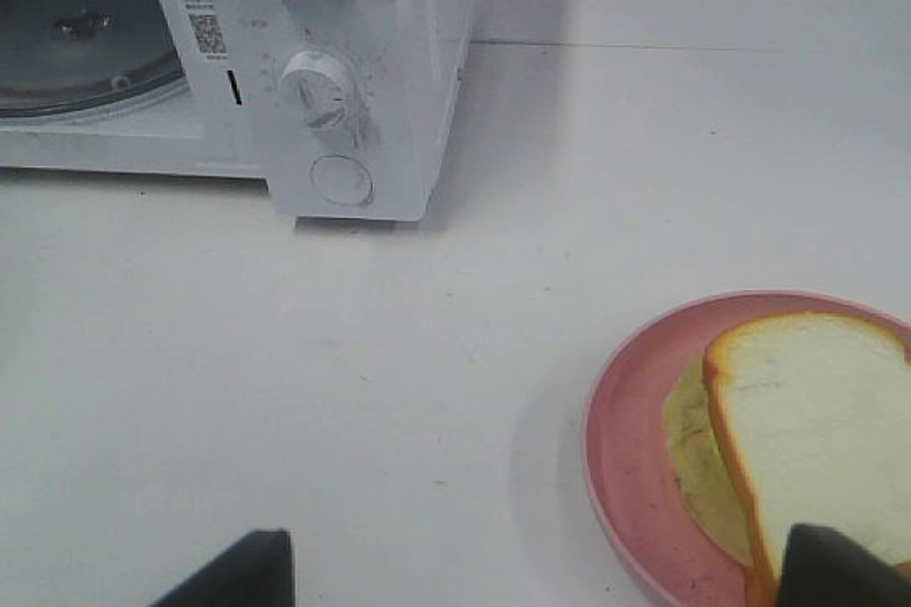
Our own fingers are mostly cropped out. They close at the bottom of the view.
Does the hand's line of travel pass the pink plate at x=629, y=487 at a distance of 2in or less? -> Nope.
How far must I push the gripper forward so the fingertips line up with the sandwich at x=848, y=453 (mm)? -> Around 224mm.
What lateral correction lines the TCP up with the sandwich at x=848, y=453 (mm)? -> Right: 139mm.
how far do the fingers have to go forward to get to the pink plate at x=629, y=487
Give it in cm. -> Around 25.6cm.
